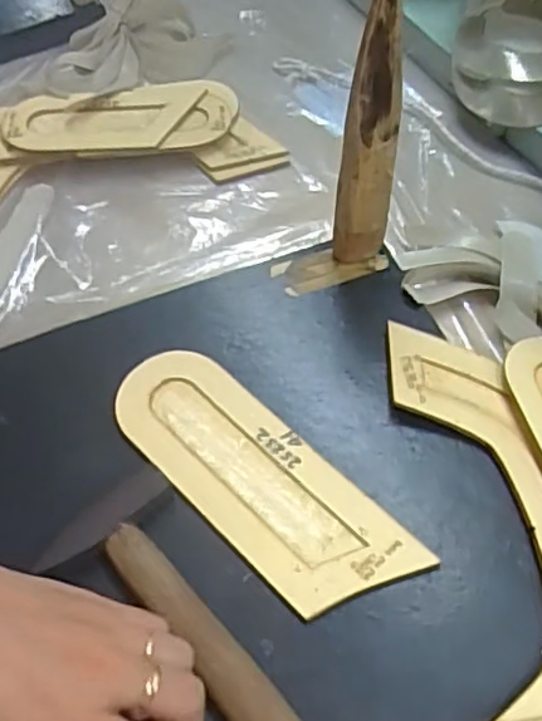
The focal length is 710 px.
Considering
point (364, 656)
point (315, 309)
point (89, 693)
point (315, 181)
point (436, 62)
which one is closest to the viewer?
point (89, 693)

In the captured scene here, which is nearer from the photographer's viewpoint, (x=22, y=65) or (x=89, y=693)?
(x=89, y=693)

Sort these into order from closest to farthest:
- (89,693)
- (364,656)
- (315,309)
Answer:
(89,693) → (364,656) → (315,309)

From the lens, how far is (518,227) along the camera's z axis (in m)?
0.523

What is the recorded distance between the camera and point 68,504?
0.396 meters

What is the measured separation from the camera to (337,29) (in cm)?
67.6

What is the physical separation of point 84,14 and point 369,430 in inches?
19.69

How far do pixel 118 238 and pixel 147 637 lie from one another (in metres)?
0.309

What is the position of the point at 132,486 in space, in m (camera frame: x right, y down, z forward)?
(-0.075, 0.068, 0.394)

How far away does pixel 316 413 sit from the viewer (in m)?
0.426

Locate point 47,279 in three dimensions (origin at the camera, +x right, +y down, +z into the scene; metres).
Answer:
(-0.161, -0.059, 0.522)

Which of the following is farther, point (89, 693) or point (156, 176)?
point (156, 176)

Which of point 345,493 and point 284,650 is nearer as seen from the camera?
point 284,650

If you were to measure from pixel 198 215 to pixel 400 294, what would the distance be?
17.6 cm

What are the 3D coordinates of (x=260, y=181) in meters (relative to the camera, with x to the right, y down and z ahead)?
(-0.008, -0.144, 0.563)

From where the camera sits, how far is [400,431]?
16.33 inches

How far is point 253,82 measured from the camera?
0.643 m

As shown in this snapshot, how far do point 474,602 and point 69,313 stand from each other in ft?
1.037

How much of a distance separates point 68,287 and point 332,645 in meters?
0.304

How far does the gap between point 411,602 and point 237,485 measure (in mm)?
112

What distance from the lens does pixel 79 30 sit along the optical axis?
64.0 centimetres

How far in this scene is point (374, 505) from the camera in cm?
39.0

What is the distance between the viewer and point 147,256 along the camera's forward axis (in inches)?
20.73
